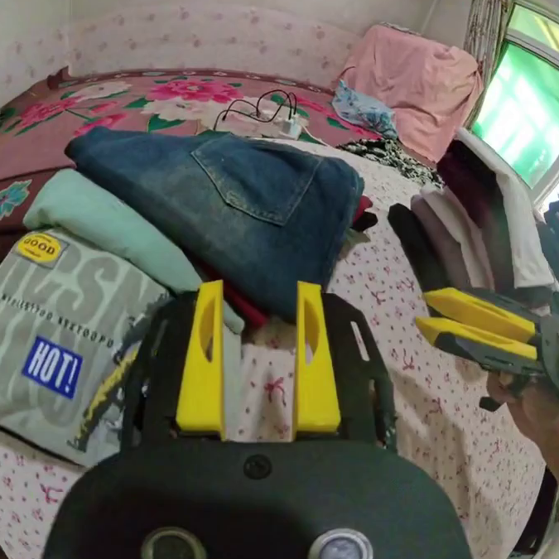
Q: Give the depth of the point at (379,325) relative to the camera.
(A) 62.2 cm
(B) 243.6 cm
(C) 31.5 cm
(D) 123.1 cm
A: C
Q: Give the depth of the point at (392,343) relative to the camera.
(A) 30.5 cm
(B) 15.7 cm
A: A
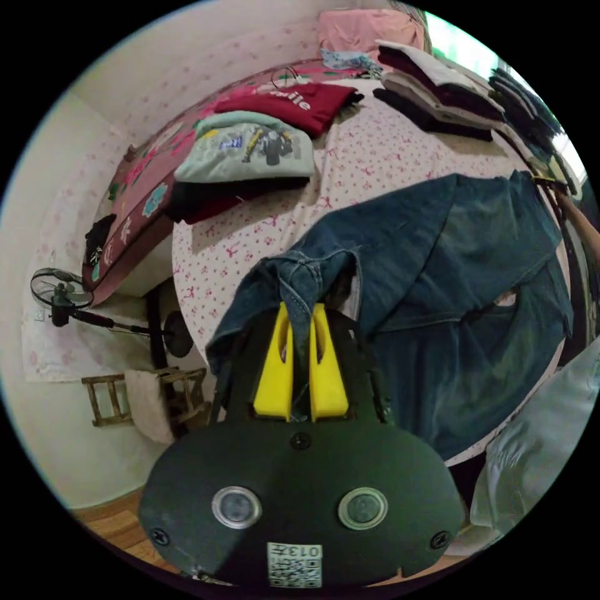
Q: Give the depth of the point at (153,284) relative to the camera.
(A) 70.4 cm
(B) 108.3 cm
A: B
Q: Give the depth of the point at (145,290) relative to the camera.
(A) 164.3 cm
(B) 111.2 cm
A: B
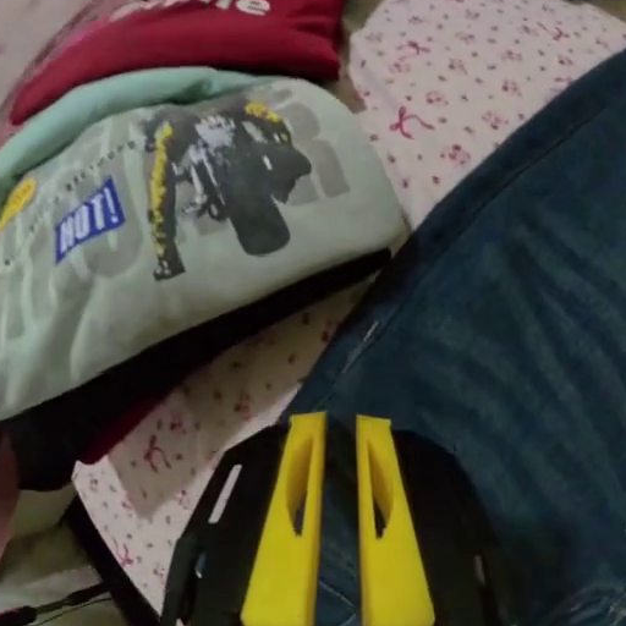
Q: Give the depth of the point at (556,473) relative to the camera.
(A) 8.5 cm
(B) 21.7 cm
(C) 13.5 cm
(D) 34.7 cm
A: C
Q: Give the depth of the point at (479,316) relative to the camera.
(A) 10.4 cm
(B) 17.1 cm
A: B
